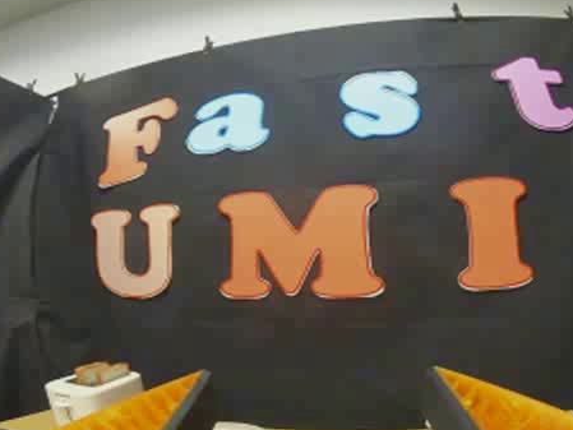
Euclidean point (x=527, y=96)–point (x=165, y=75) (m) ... 0.896
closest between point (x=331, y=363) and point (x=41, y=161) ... point (x=331, y=363)
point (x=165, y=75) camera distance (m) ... 1.036
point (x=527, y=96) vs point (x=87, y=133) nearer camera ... point (x=527, y=96)
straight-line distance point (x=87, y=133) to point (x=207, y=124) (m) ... 0.396
